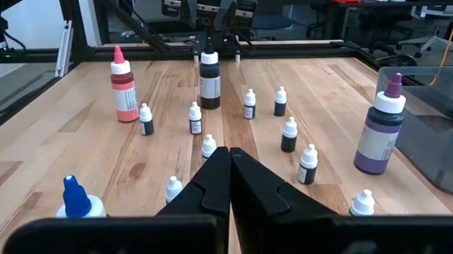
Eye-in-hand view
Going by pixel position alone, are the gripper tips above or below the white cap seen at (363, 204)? above
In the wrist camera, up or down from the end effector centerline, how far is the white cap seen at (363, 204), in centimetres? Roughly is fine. 10 cm down
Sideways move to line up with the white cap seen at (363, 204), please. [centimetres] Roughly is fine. 13 cm right
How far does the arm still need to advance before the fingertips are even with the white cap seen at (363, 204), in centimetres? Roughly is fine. 10 cm
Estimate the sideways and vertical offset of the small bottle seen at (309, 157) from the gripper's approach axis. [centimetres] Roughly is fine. 10 cm right, 10 cm down
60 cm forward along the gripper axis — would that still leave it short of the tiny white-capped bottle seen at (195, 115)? no
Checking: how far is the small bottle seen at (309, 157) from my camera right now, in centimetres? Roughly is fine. 30 cm
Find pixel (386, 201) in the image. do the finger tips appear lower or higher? higher
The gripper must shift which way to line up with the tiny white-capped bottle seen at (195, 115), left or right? left
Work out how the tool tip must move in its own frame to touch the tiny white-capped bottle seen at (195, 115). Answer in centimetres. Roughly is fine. 2 cm left, 9 cm down, 28 cm forward
